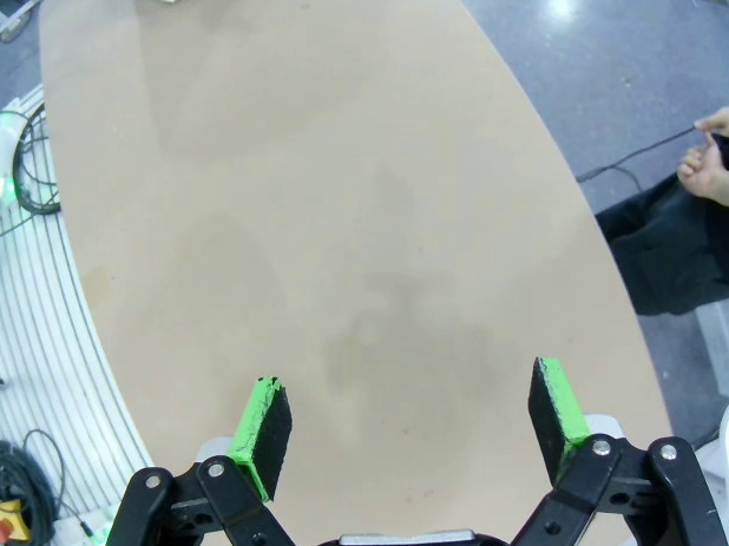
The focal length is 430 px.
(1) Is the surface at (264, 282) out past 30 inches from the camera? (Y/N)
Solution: N
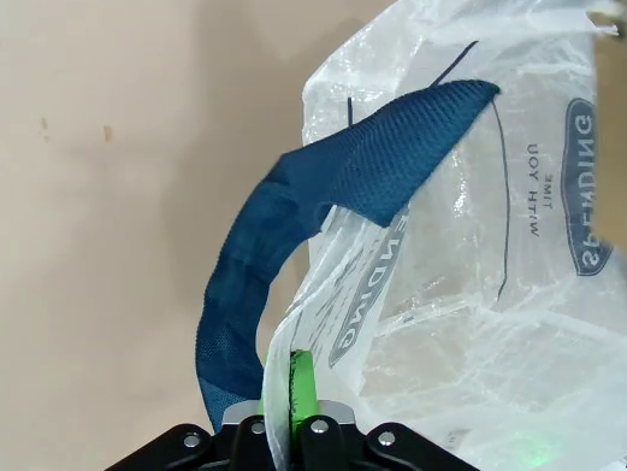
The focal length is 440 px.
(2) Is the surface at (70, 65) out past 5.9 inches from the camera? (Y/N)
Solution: Y
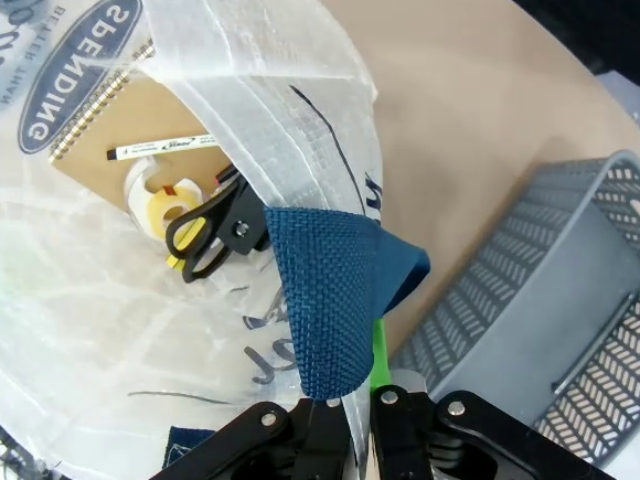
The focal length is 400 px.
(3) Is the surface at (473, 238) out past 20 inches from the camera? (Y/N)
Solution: N
